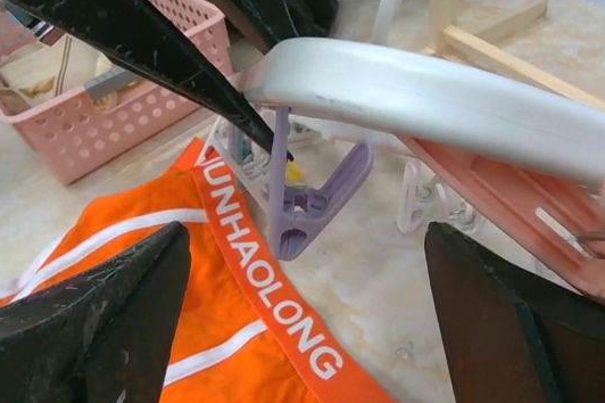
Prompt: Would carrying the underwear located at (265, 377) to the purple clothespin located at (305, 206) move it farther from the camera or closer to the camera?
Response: Closer.

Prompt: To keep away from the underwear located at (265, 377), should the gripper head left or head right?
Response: Right.

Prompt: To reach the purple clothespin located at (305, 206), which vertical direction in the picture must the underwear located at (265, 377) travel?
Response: Up.

